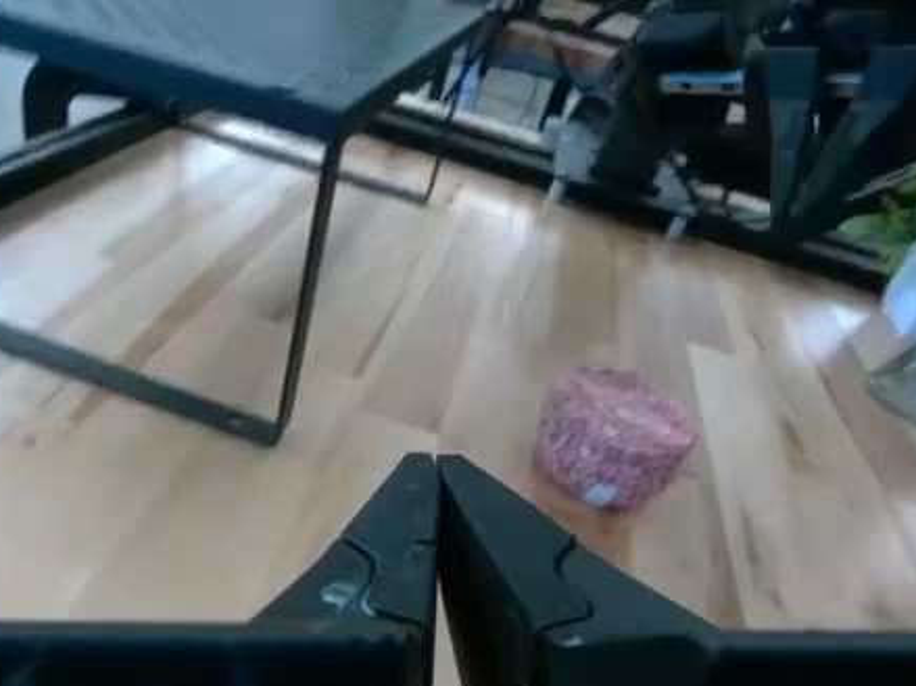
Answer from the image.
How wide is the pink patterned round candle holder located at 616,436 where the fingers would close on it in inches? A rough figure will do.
2 inches
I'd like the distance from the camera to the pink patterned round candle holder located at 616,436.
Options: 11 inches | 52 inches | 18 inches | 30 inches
11 inches
